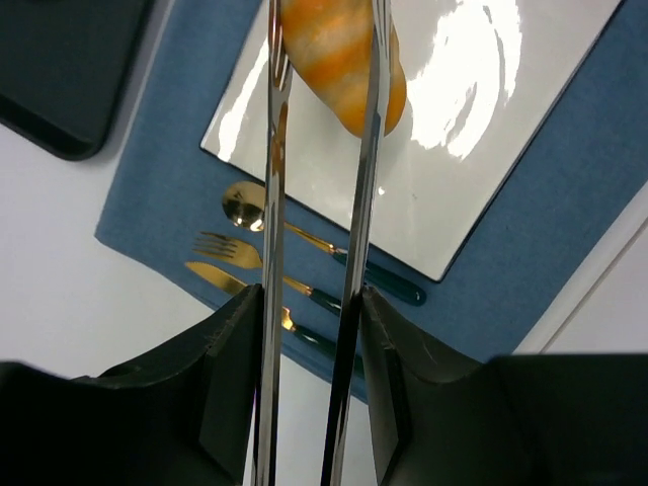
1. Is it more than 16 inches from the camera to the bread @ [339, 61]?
no
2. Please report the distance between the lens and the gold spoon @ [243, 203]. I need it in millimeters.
325 millimeters
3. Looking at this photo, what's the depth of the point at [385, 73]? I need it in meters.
0.185 meters
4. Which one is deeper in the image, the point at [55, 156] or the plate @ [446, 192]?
the point at [55, 156]
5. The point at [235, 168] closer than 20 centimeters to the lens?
no
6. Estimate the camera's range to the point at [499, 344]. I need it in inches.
12.3 inches
